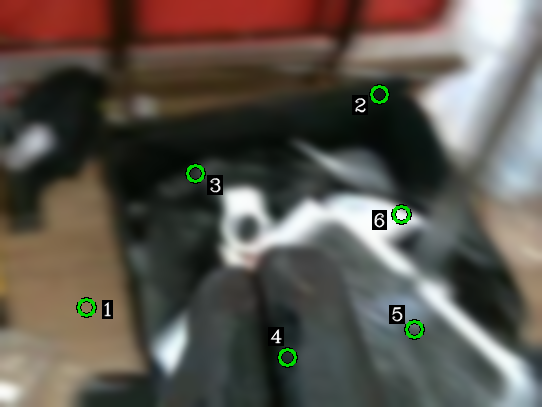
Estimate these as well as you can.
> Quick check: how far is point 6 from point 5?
31.8 centimetres
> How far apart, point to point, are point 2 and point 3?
29.5 centimetres
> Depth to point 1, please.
93.8 centimetres
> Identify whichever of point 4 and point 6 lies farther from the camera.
point 6
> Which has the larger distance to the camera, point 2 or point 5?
point 2
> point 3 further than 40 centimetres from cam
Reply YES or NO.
YES
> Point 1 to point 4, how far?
92.7 centimetres
